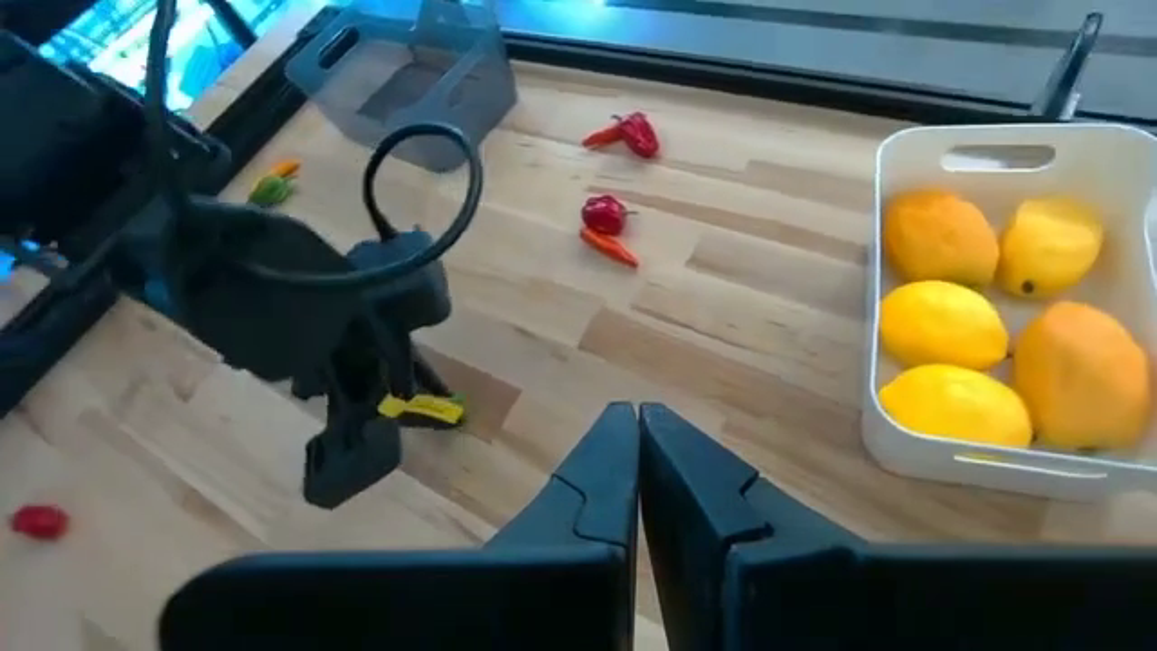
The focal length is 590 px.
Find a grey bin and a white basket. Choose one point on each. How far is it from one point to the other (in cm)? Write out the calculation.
Grey bin: pixel (404, 64), depth ≈ 66.1 cm
White basket: pixel (1103, 169), depth ≈ 32.4 cm
Offset in the image plane ≈ 53.9 cm
Depth offset = 66.1 - 32.4 = 33.7 cm
Straight-line distance = √(offset in the image plane² + depth offset²) = √(53.9² + 33.7²) = 63.6 cm
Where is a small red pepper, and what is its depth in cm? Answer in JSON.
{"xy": [38, 521], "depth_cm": 44.2}
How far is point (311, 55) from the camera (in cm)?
59.3
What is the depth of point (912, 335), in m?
0.324
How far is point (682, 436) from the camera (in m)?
0.089
